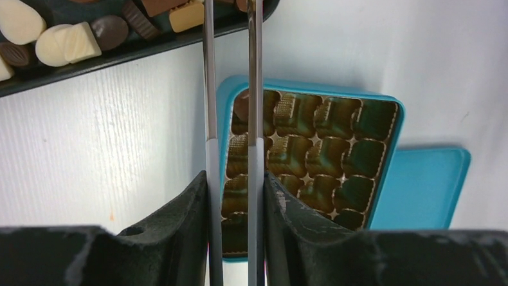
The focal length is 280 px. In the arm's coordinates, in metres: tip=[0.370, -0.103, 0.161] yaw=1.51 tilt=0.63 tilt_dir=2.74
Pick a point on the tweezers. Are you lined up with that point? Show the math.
Tweezers: pixel (209, 20)
Spot straight below the gripper: (203, 118)
Error right in the image ≈ -0.008 m (measured in the arm's xy plane; from this camera angle, the point appears right of the landing spot)
Error up in the image ≈ 0.079 m
Image right, in the arm's axes = (cos(yaw), sin(yaw)) = (cos(1.51), sin(1.51)) = (0.061, 0.998)
Image up, in the arm's axes = (-sin(yaw), cos(yaw)) = (-0.998, 0.061)
Move = error right × image right + error up × image up = -0.008 × (0.061, 0.998) + 0.079 × (-0.998, 0.061) = (-0.079, -0.003) m
Target = tip + move = (0.370, -0.103) + (-0.079, -0.003) = (0.291, -0.106) m
Distance to move = √((-0.079)² + (-0.003)²) = 0.079 m
Lined up (within 0.02 m)? 0.079 ≥ 0.02, so no
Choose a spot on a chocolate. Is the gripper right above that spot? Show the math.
Chocolate: pixel (109, 26)
Spot straight below the gripper: (203, 118)
Error right in the image ≈ -0.075 m
Error up in the image ≈ 0.086 m
Image right, in the arm's axes = (cos(yaw), sin(yaw)) = (cos(1.51), sin(1.51)) = (0.061, 0.998)
Image up, in the arm's axes = (-sin(yaw), cos(yaw)) = (-0.998, 0.061)
Move = error right × image right + error up × image up = -0.075 × (0.061, 0.998) + 0.086 × (-0.998, 0.061) = (-0.090, -0.070) m
Target = tip + move = (0.370, -0.103) + (-0.090, -0.070) = (0.280, -0.173) m
Distance to move = √((-0.090)² + (-0.070)²) = 0.114 m
Lined up (within 0.02 m)? 0.114 ≥ 0.02, so no
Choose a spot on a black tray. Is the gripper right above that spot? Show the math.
Black tray: pixel (60, 11)
Spot straight below the gripper: (203, 118)
Error right in the image ≈ -0.115 m
Error up in the image ≈ 0.098 m
Image right, in the arm's axes = (cos(yaw), sin(yaw)) = (cos(1.51), sin(1.51)) = (0.061, 0.998)
Image up, in the arm's axes = (-sin(yaw), cos(yaw)) = (-0.998, 0.061)
Move = error right × image right + error up × image up = -0.115 × (0.061, 0.998) + 0.098 × (-0.998, 0.061) = (-0.105, -0.109) m
Target = tip + move = (0.370, -0.103) + (-0.105, -0.109) = (0.265, -0.212) m
Distance to move = √((-0.105)² + (-0.109)²) = 0.151 m
Lined up (within 0.02 m)? 0.151 ≥ 0.02, so no
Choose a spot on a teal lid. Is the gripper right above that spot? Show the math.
Teal lid: pixel (427, 170)
Spot straight below the gripper: (203, 118)
Error right in the image ≈ 0.309 m
Error up in the image ≈ -0.090 m
Image right, in the arm's axes = (cos(yaw), sin(yaw)) = (cos(1.51), sin(1.51)) = (0.061, 0.998)
Image up, in the arm's axes = (-sin(yaw), cos(yaw)) = (-0.998, 0.061)
Move = error right × image right + error up × image up = 0.309 × (0.061, 0.998) + (-0.090) × (-0.998, 0.061) = (0.109, 0.303) m
Target = tip + move = (0.370, -0.103) + (0.109, 0.303) = (0.479, 0.200) m
Distance to move = √(0.109² + 0.303²) = 0.322 m
Lined up (within 0.02 m)? 0.322 ≥ 0.02, so no
